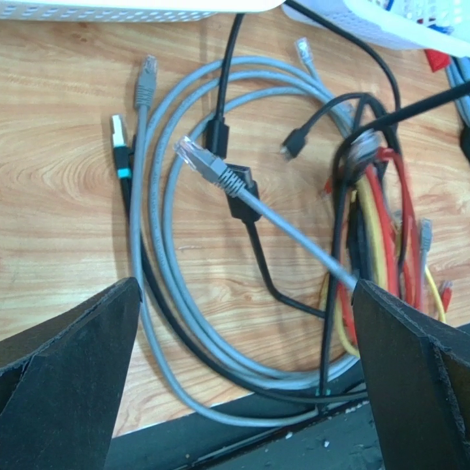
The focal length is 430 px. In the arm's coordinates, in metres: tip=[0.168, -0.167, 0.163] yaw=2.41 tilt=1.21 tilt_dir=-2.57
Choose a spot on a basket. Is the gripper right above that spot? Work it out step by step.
Basket: pixel (400, 25)
Going straight down, the gripper lands at: (104, 315)
Error right in the image ≈ 0.199 m
Error up in the image ≈ 0.256 m
Image right, in the arm's axes = (cos(yaw), sin(yaw)) = (cos(2.41), sin(2.41)) = (-0.744, 0.668)
Image up, in the arm's axes = (-sin(yaw), cos(yaw)) = (-0.668, -0.744)
Move = error right * image right + error up * image up = 0.199 * (-0.744, 0.668) + 0.256 * (-0.668, -0.744) = (-0.319, -0.058) m
Target = tip + move = (0.168, -0.167) + (-0.319, -0.058) = (-0.151, -0.225) m
Length of the move = sqrt((-0.319)^2 + (-0.058)^2) = 0.324 m
Lined up (within 0.02 m)? 0.324 >= 0.02, so no
